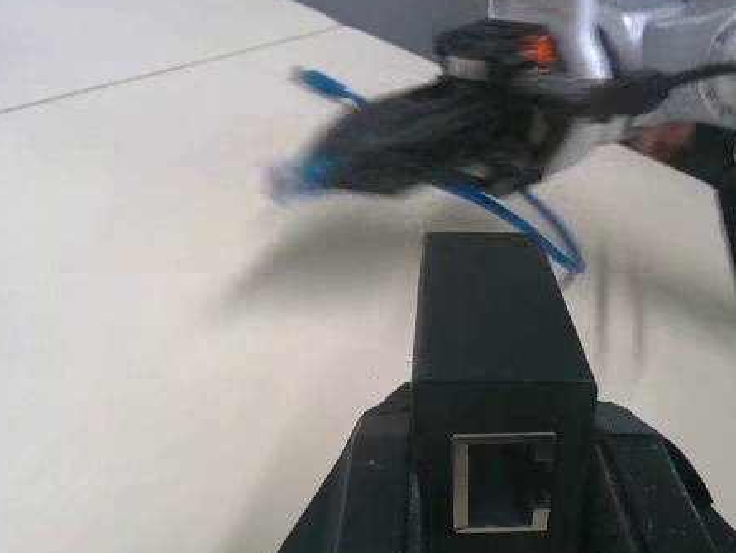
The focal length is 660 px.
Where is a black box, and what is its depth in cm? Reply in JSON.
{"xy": [498, 454], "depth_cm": 7.3}
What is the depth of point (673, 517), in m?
0.066
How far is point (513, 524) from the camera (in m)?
0.076
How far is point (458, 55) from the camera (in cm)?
25.2
